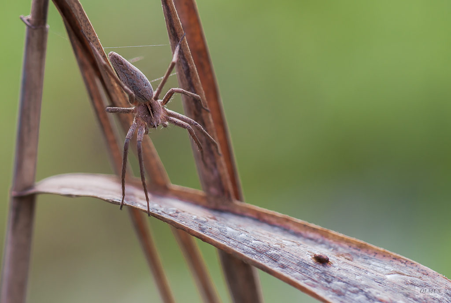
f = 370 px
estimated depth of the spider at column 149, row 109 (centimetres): 5.7
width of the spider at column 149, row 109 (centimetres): 1.4
